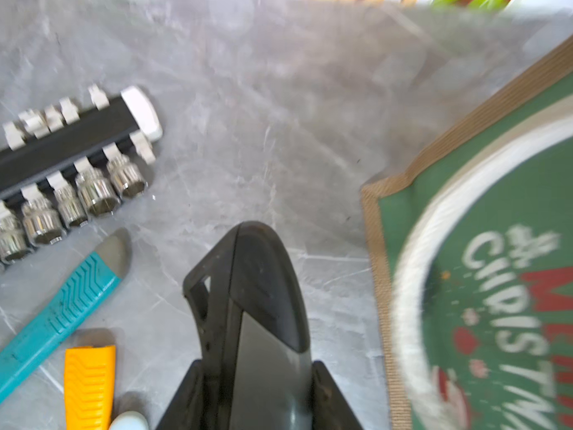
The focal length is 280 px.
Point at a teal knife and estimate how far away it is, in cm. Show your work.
Location: (98, 275)
Opposite edges: (30, 322), (56, 347)
Size in pixels = √((56 − 30)² + (347 − 322)²) = 36 px
Actual size ≈ 2.7 cm
Depth = focal length × actual size ÷ size in pixels = 280 × 2.7 ÷ 36 = 21.0 cm
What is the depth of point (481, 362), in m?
0.166
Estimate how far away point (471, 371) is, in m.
0.173
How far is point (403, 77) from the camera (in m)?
0.324
